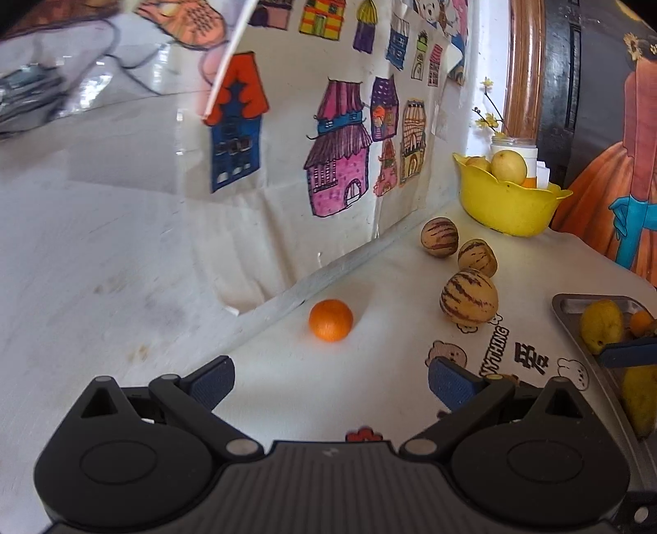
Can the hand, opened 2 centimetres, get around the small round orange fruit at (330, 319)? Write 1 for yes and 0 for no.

0

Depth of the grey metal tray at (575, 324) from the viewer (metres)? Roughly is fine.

Roughly 0.25 metres.

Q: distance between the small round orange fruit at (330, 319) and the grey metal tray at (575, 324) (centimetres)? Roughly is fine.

Roughly 27 centimetres.

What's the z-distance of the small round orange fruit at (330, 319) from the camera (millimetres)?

Roughly 220 millimetres.

